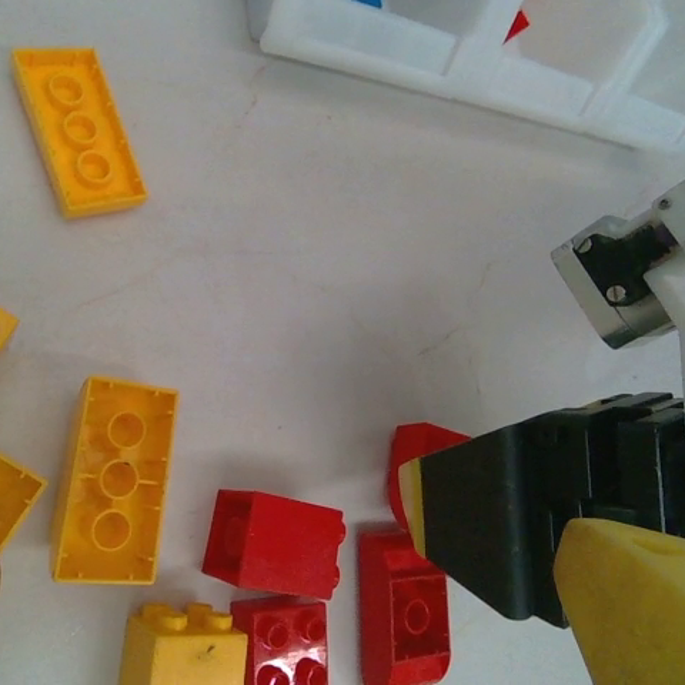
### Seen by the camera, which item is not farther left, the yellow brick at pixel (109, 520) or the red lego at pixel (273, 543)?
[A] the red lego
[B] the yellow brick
A

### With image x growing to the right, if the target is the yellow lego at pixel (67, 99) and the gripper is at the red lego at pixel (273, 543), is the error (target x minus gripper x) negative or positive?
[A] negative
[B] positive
A

